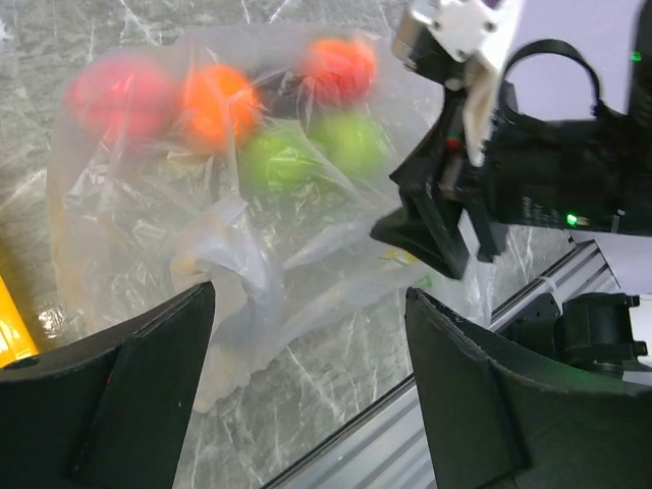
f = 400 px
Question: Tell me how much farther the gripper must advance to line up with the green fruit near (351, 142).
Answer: 30 centimeters

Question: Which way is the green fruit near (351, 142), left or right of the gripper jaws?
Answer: right

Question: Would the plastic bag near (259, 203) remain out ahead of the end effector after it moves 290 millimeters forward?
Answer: no

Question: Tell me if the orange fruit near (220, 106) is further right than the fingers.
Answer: no

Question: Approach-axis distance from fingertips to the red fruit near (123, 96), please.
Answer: 25 centimeters

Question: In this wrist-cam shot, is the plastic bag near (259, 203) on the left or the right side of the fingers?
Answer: left

